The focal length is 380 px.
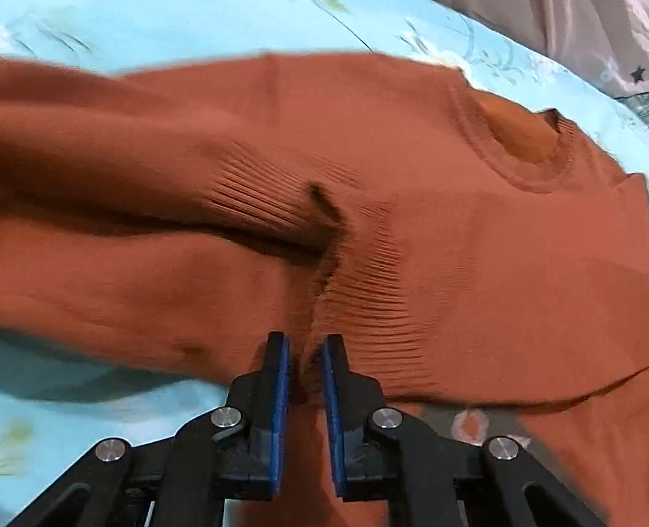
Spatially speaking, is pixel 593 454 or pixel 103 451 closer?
pixel 103 451

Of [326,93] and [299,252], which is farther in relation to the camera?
[326,93]

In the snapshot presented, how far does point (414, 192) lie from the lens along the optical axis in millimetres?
201

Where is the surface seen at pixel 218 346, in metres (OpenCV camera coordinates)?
(-0.035, 0.028, 0.121)

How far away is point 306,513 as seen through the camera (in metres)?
0.109

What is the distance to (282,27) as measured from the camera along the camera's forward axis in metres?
0.250

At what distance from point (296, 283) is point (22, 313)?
9.6 centimetres

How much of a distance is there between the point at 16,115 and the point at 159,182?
0.065m

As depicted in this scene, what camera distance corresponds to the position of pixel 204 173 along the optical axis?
12.6cm

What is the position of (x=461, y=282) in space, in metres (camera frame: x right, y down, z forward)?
(0.069, 0.010, 0.182)

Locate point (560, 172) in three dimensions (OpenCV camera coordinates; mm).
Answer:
(231, -85, 310)

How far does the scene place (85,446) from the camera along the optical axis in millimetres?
97

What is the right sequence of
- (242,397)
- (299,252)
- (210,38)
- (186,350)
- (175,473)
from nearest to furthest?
(175,473) < (242,397) < (186,350) < (299,252) < (210,38)

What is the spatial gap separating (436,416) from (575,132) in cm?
34.8

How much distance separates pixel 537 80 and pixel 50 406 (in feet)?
1.825

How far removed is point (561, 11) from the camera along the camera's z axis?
1.234ft

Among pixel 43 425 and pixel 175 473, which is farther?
pixel 43 425

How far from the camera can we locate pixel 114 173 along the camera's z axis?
0.113m

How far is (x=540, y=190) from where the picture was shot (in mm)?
296

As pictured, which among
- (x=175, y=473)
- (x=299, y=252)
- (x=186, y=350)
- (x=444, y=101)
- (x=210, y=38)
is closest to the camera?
(x=175, y=473)

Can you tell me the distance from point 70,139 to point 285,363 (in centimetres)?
10.3

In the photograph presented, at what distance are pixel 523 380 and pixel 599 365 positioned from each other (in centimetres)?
8.0

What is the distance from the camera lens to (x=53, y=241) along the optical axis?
10.8 cm
